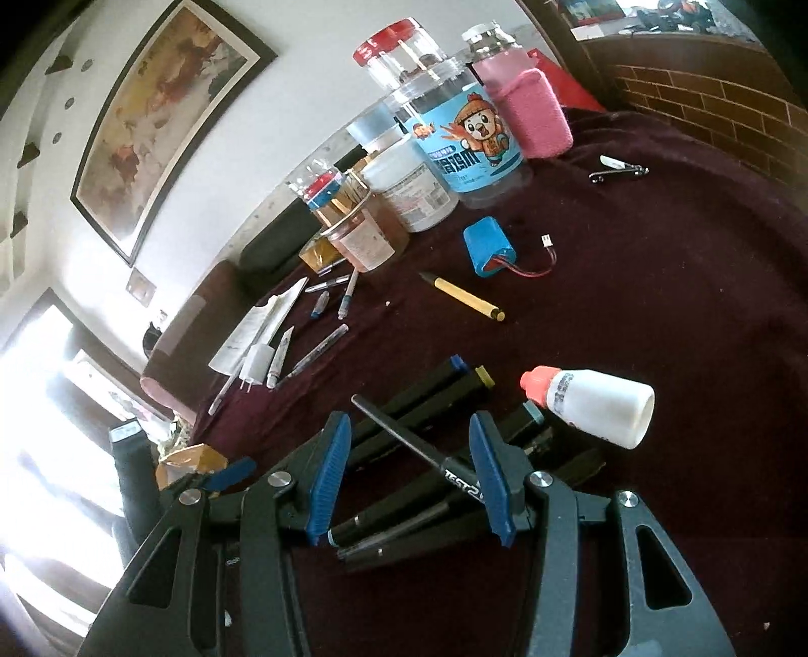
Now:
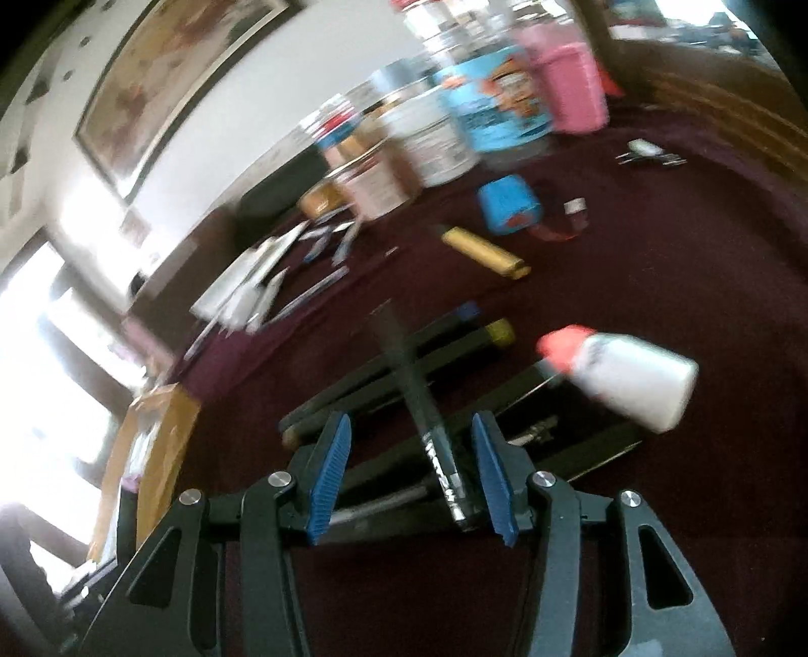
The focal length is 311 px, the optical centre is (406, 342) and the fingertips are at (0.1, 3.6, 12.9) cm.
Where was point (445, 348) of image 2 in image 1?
[442, 395]
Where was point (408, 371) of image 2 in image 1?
[412, 418]
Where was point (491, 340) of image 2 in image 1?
[482, 381]
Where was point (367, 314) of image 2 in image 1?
[373, 366]
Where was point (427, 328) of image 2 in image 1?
[426, 377]
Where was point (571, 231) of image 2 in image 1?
[547, 265]
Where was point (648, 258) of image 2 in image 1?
[620, 281]
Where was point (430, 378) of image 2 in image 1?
[430, 422]
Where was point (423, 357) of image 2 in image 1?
[424, 404]
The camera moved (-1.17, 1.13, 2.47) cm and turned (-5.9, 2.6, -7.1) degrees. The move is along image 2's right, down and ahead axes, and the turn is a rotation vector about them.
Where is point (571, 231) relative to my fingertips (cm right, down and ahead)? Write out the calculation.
Match in image 1: (547, 265)
Lens distortion: too large to triangulate
Estimated depth ≈ 18.1 cm
Right of the camera ≈ 11.3 cm
Down from the camera ≈ -7.6 cm
From the fingertips = (right, down, depth) - fingertips = (11.3, -7.6, 18.1) - (0.1, 3.6, 12.9) = (11.2, -11.2, 5.2) cm
Is that point where the fingertips would close? no
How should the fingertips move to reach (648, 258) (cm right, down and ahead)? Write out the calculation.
Match in image 1: (620, 281)
Lens distortion: too large to triangulate
Estimated depth ≈ 13.7 cm
Right of the camera ≈ 14.3 cm
Down from the camera ≈ -4.9 cm
From the fingertips = (right, down, depth) - fingertips = (14.3, -4.9, 13.7) - (0.1, 3.6, 12.9) = (14.2, -8.5, 0.8) cm
Is that point where the fingertips would close? no
